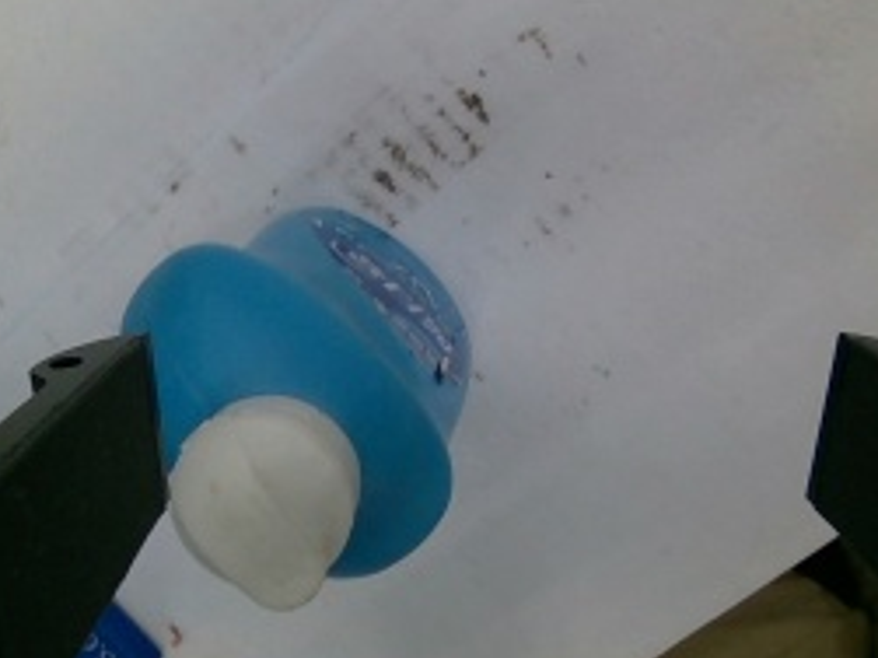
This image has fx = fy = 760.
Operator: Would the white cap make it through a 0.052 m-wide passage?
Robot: Yes.
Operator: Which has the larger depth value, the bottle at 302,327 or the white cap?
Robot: bottle
